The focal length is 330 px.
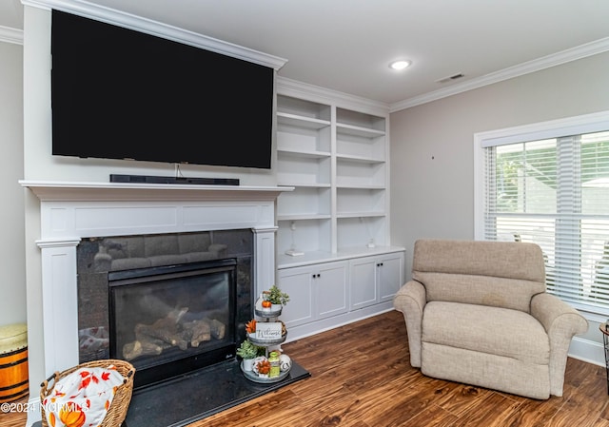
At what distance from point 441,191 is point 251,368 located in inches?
109

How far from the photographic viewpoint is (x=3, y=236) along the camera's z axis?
247cm

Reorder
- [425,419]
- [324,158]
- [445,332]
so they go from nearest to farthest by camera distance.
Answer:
[425,419] → [445,332] → [324,158]

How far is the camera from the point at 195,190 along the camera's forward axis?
7.86ft

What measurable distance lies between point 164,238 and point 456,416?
7.43 ft

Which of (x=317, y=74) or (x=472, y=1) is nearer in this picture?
(x=472, y=1)

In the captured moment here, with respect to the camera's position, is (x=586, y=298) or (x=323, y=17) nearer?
(x=323, y=17)

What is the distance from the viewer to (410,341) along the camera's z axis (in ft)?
8.57

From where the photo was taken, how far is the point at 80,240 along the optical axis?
209 cm

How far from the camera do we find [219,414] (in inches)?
82.7

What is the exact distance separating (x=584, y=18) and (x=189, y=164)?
296 centimetres

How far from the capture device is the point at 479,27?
2.38 m

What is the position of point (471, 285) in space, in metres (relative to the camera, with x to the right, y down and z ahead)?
(1.42, 0.61, 2.82)

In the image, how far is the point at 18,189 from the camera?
2.53 metres

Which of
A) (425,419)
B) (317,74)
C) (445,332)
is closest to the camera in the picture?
(425,419)

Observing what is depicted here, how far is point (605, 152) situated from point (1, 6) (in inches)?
176

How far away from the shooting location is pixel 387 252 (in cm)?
398

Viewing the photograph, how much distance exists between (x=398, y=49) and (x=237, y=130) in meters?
1.48

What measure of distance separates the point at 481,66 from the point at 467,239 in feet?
5.63

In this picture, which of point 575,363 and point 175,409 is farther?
point 575,363

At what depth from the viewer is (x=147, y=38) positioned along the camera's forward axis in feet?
7.40

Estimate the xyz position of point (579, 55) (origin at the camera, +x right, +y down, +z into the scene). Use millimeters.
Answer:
(2267, -1304, 2740)

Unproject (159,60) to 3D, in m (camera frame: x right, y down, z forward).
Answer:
(-1.01, -1.06, 2.30)
